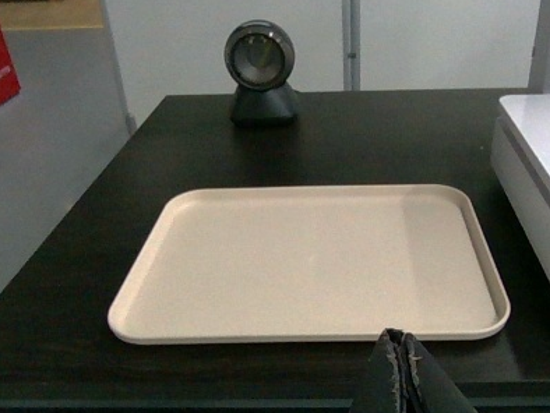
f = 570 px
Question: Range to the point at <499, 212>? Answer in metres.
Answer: 0.526 metres

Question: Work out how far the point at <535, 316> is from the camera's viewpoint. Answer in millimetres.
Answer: 398 millimetres

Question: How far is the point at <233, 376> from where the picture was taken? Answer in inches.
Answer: 15.4 inches

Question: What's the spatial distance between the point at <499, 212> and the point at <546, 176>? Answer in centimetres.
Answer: 12.0 centimetres

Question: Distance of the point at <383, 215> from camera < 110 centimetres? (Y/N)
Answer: Y

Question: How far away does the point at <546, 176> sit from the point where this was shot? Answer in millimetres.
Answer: 410 millimetres

